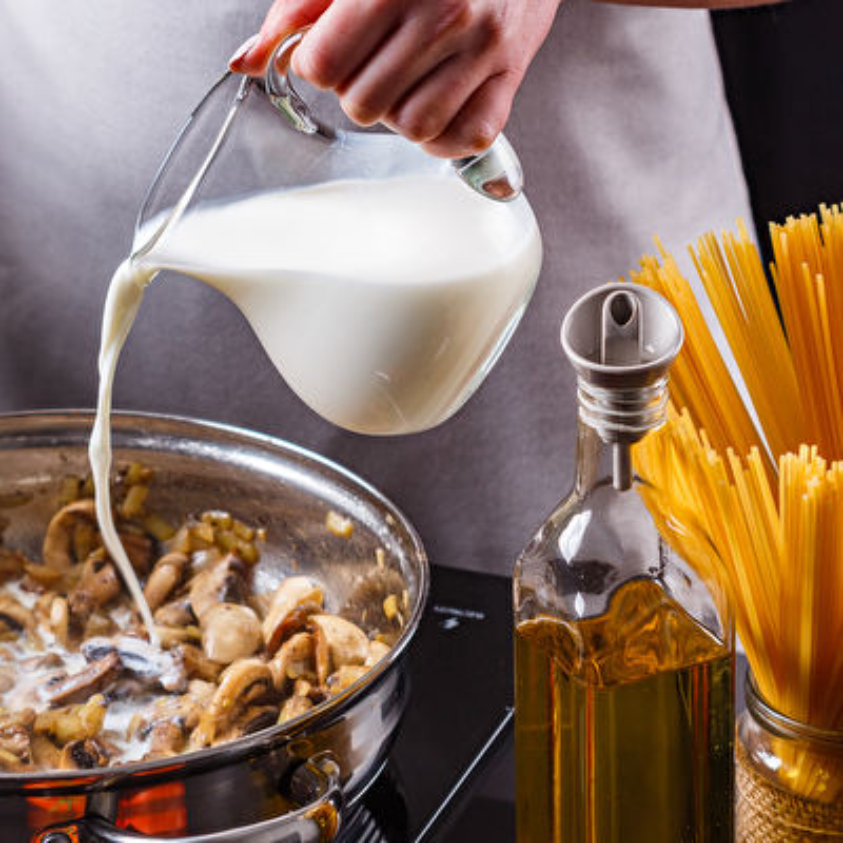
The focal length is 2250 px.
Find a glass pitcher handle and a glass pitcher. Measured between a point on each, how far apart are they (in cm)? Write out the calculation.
Glass pitcher handle: pixel (471, 169), depth ≈ 72.7 cm
Glass pitcher: pixel (344, 247), depth ≈ 72.6 cm
Gap in the image plane ≈ 4.8 cm
Depth gap = 72.7 - 72.6 = 0.1 cm
Distance = √(gap in the image plane² + depth gap²) = √(4.8² + 0.1²) = 4.8 cm
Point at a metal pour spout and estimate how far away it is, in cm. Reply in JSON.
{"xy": [622, 365], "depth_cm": 64.4}
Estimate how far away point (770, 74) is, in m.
0.98
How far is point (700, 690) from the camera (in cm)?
67.6
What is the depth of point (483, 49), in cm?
70.7
